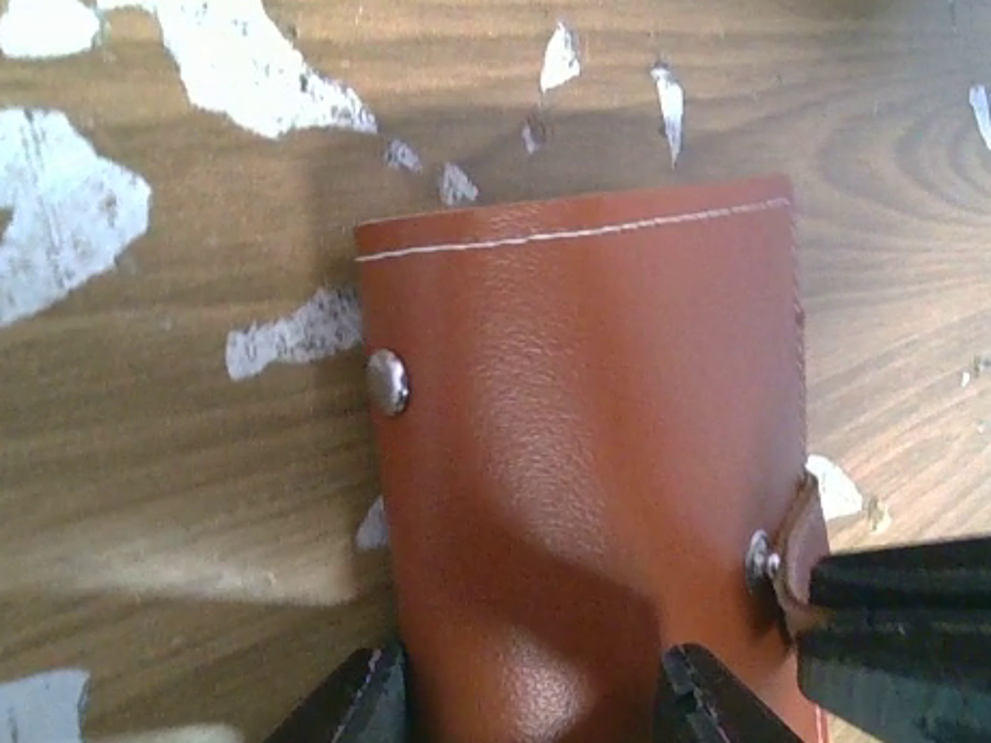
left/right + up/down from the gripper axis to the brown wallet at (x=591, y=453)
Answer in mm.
It's 7mm right and 27mm up.
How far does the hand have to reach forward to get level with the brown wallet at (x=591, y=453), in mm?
I'd say 9mm.
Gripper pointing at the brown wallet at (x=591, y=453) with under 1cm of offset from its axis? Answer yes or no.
No.
